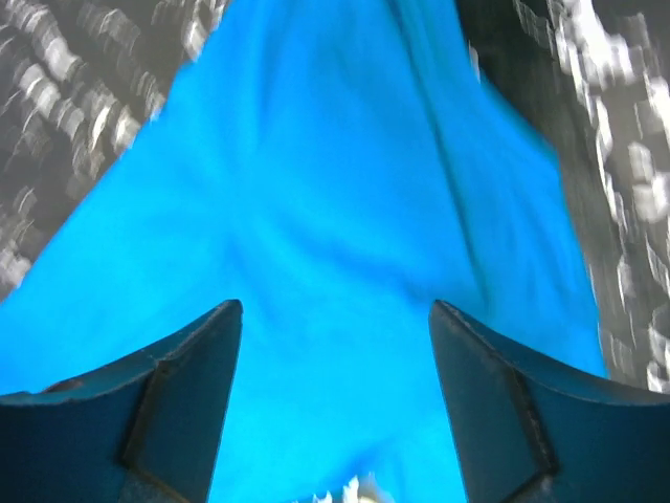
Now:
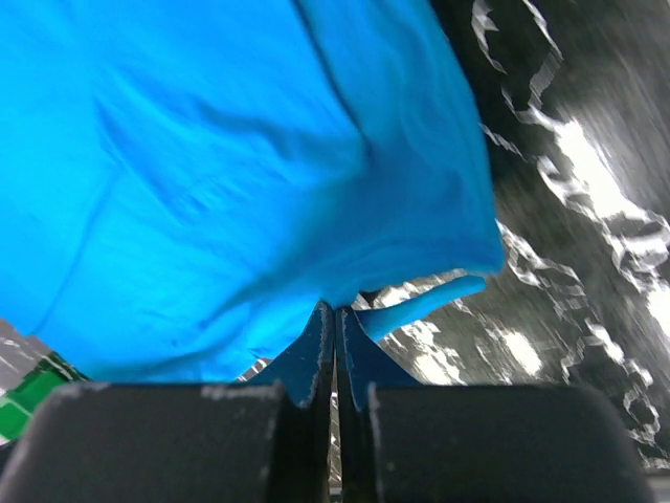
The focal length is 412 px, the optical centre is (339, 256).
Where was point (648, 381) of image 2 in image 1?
out of view
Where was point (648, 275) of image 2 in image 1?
out of view
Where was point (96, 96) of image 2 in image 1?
[252, 251]
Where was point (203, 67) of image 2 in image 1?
[374, 252]
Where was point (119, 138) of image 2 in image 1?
[260, 286]
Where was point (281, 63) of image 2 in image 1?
[449, 263]
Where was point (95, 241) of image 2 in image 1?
hidden
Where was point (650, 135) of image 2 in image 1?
out of view
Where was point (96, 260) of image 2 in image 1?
hidden
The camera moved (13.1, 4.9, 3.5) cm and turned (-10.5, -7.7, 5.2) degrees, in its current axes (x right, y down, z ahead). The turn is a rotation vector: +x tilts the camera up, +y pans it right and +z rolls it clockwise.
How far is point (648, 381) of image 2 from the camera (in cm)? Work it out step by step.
In image 1: out of view, so can't triangulate
Estimated depth ≈ 25.0 cm
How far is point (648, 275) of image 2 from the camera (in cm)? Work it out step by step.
In image 1: out of view, so can't triangulate
Estimated depth ≈ 21.1 cm
